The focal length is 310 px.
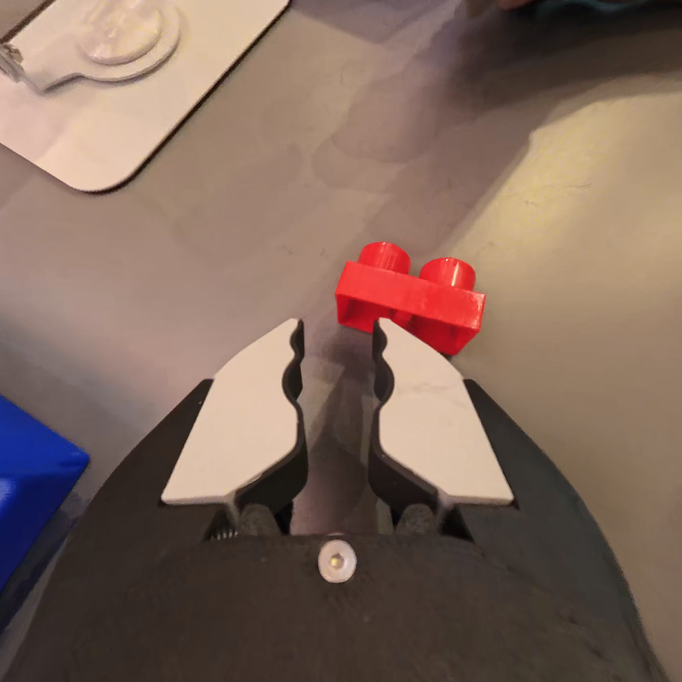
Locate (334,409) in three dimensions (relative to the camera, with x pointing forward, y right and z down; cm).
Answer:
(15.5, -0.4, 3.5)

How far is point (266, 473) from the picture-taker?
6.5 centimetres

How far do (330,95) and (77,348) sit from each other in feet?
0.732

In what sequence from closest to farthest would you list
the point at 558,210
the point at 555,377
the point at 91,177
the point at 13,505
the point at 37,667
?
1. the point at 37,667
2. the point at 13,505
3. the point at 555,377
4. the point at 558,210
5. the point at 91,177

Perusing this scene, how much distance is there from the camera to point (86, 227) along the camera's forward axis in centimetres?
19.3

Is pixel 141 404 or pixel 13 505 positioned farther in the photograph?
pixel 141 404

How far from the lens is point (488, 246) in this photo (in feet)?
0.569

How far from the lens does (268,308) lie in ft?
0.562

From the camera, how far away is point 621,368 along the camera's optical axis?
15.1 centimetres

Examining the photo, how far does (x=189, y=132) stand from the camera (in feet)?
0.685

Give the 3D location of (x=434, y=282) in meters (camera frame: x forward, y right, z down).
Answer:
(0.142, 0.043, -0.027)

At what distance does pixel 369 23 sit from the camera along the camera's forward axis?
0.740ft

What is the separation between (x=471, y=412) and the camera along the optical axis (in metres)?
0.081

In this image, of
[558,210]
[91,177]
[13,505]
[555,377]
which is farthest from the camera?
[91,177]

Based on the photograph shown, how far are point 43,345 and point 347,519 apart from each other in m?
0.192

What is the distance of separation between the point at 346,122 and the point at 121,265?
167mm

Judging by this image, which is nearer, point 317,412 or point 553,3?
point 317,412

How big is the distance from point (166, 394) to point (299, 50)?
0.821 feet

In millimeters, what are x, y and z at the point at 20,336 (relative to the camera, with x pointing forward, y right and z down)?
(175, -184, -2)

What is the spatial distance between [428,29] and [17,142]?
0.962 ft

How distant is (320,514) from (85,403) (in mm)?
137

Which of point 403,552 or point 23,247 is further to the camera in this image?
point 23,247

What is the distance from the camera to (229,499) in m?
0.061
